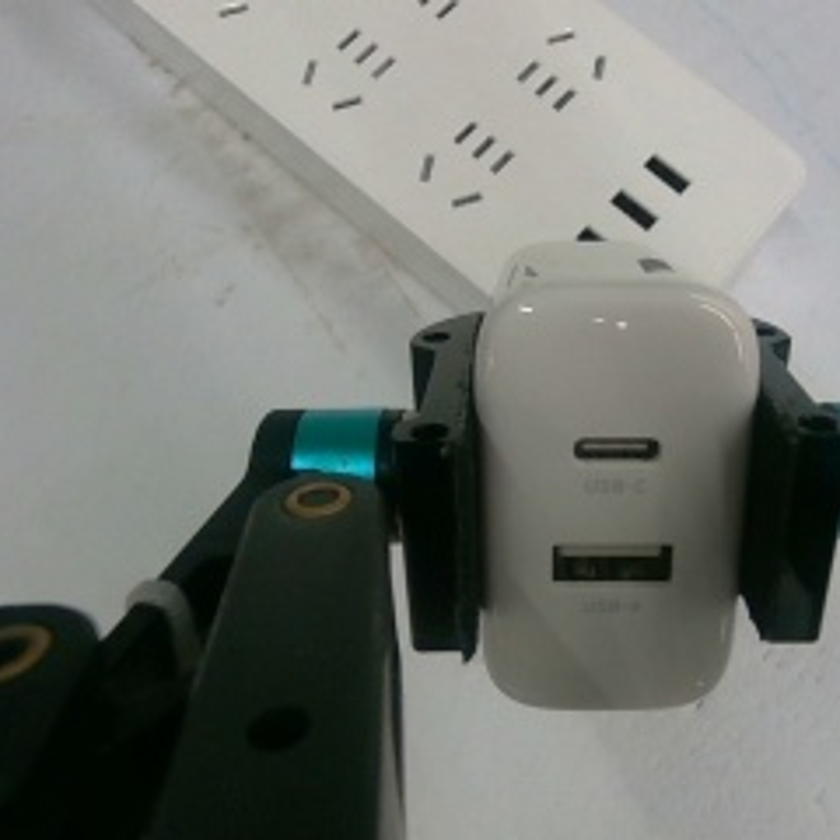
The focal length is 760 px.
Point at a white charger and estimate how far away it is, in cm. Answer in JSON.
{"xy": [617, 344], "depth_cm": 9.2}
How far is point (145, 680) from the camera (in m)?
0.064
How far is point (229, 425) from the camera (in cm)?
20.7
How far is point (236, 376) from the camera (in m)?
0.210
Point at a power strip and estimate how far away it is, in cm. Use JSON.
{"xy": [491, 127], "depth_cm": 19.9}
